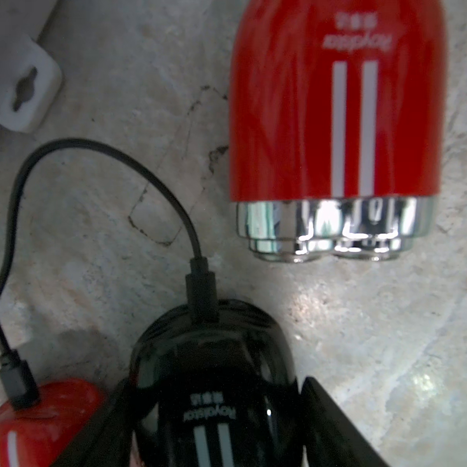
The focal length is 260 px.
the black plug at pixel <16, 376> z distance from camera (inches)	4
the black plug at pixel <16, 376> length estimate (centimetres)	2
